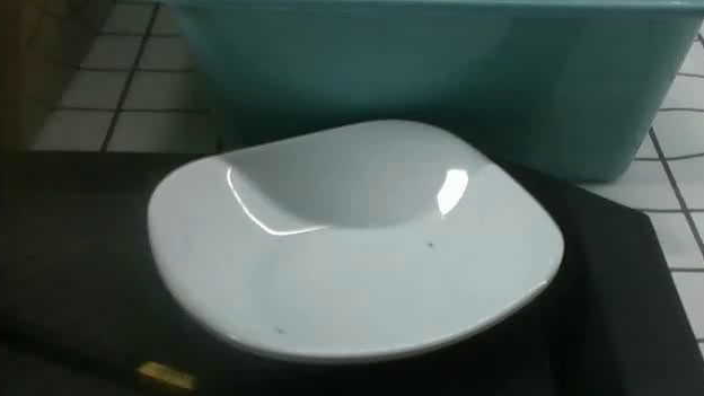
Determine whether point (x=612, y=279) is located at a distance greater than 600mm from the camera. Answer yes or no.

No.

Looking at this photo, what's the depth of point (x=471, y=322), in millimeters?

306mm.

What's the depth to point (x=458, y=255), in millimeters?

362mm.

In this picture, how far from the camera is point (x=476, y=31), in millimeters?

361mm.

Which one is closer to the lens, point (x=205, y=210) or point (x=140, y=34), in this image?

Point (x=205, y=210).

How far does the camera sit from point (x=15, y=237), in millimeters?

392mm.

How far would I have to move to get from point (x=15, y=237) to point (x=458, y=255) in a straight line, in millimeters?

164mm.

